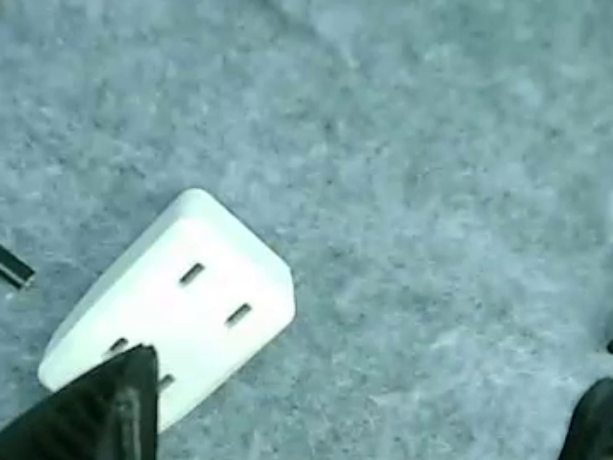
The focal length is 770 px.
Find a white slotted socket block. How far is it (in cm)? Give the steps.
Position in the image: (180, 298)
Edge pixels: (108, 270), (222, 380)
Span in the image = sqrt((222 - 108)^2 + (380 - 270)^2) = 158 px
Real span ≈ 3.2 cm
Depth = focal length * real span / span in the image = 770 * 3.2 / 158 = 15.6 cm
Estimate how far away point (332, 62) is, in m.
0.148
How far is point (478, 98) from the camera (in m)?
0.151
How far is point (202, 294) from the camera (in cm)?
14.4
